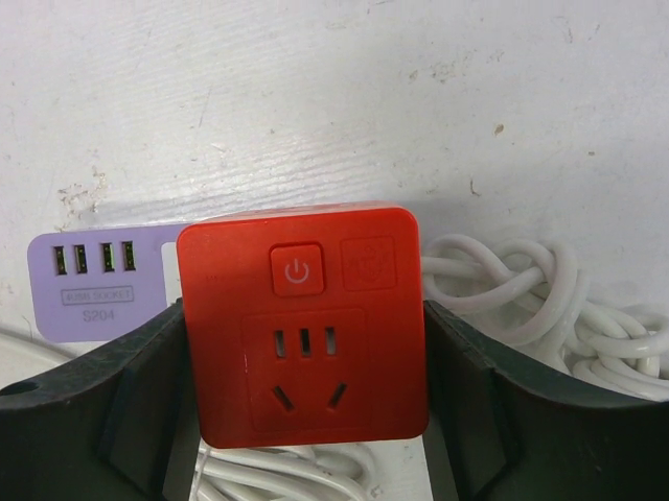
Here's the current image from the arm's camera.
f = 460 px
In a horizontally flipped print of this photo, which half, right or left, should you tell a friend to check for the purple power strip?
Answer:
Right
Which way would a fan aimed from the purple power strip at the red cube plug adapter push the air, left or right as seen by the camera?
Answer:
Right
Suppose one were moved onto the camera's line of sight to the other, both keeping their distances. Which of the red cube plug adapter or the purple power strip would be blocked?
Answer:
The purple power strip
